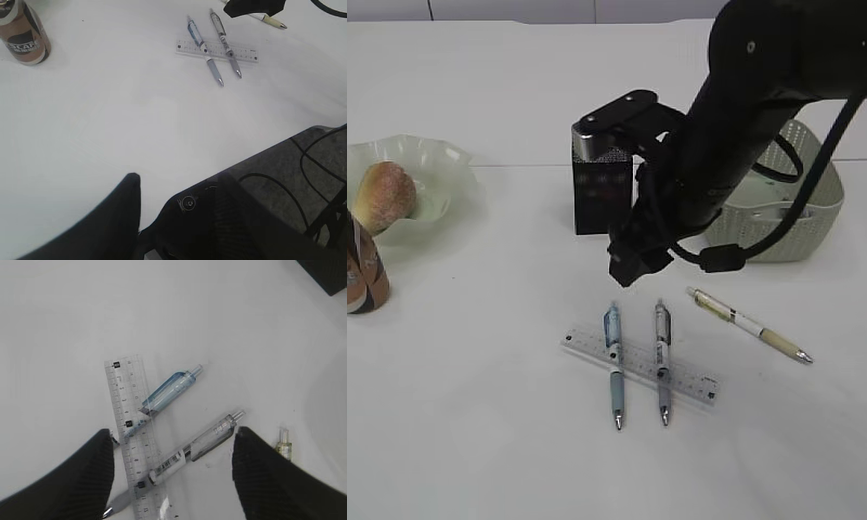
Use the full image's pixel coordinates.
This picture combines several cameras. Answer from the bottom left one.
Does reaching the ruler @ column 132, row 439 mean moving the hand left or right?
Left, as far as I can tell.
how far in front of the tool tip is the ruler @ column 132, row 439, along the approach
Roughly 85 millimetres.
